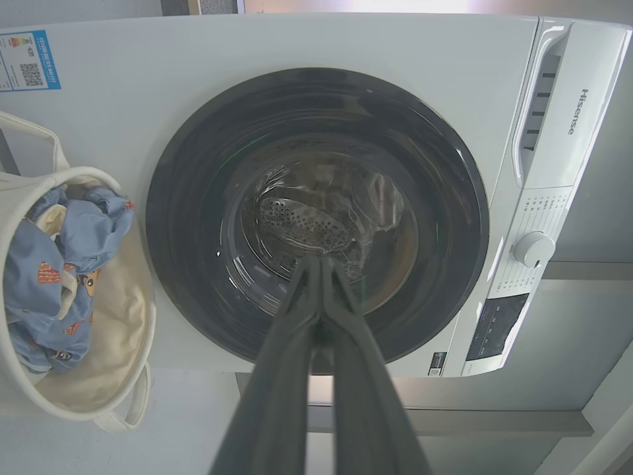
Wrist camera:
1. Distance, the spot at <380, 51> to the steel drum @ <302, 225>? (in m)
About 0.271 meters
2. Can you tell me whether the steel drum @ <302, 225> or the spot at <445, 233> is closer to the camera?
The spot at <445, 233>
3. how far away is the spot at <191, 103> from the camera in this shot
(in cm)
About 40.0 centimeters
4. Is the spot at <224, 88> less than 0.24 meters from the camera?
No
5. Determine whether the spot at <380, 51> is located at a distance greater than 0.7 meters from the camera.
No
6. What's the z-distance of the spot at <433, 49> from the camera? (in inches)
About 13.8 inches
